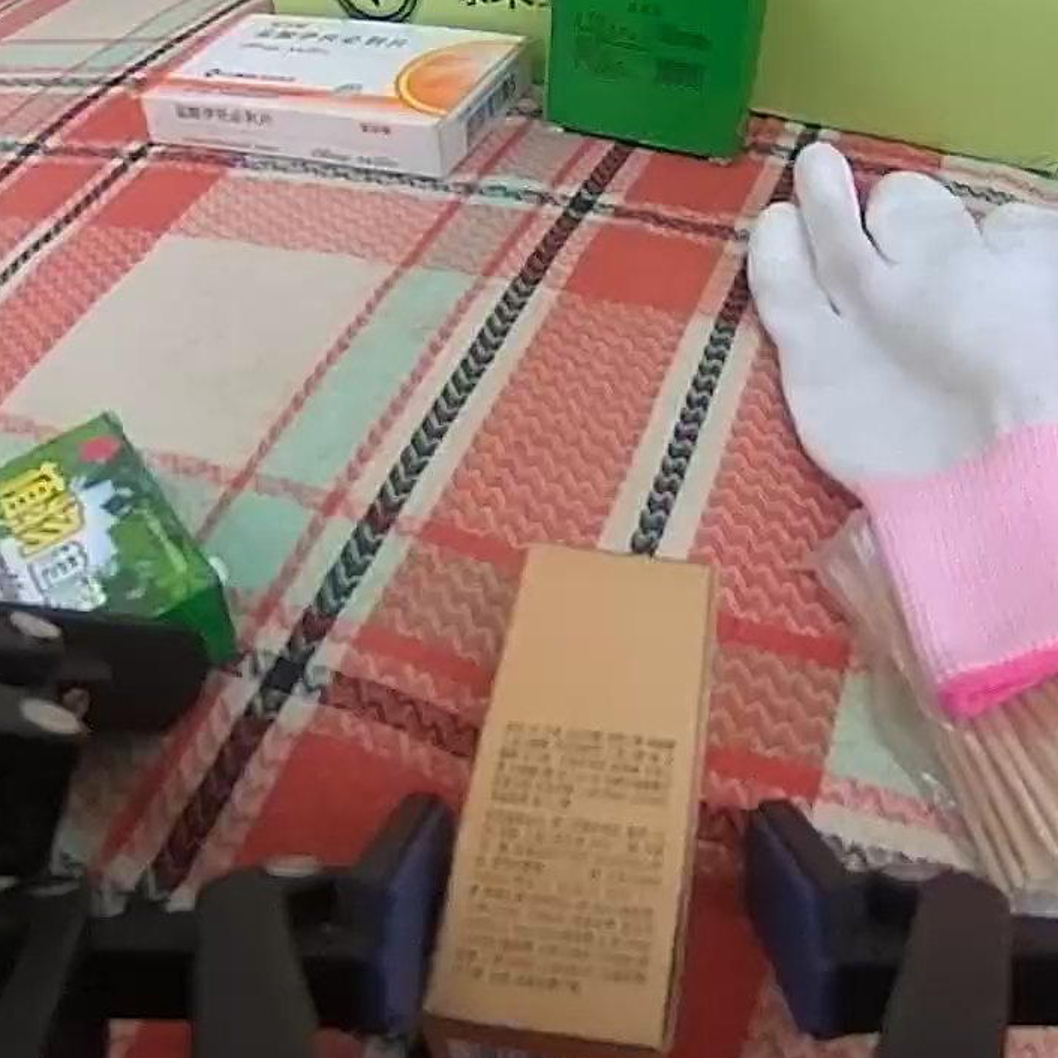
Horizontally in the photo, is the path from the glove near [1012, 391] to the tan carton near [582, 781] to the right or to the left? Left
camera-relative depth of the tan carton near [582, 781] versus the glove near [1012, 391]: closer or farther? Closer
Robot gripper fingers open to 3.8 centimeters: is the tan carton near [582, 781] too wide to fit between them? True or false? False
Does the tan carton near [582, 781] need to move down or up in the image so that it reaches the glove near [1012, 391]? Up
